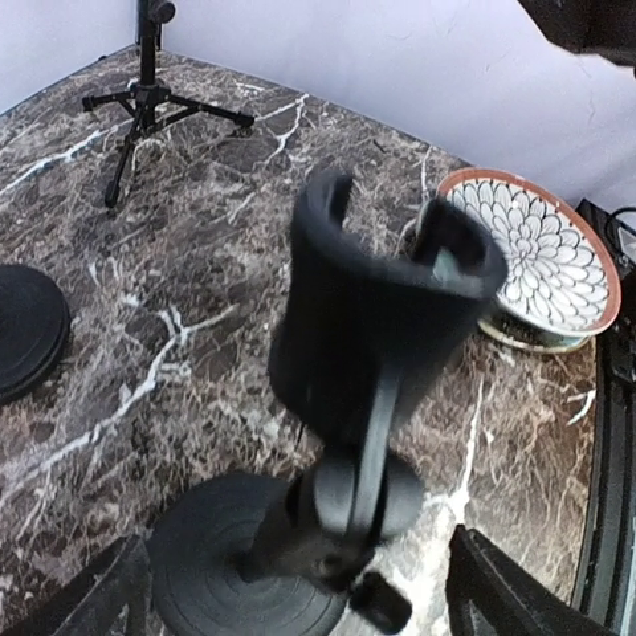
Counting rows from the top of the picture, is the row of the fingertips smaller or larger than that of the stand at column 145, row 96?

larger

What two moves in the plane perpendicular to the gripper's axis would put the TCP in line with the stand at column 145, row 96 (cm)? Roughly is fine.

14 to the left, 13 up

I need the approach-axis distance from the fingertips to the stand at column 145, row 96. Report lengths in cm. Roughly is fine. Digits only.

37

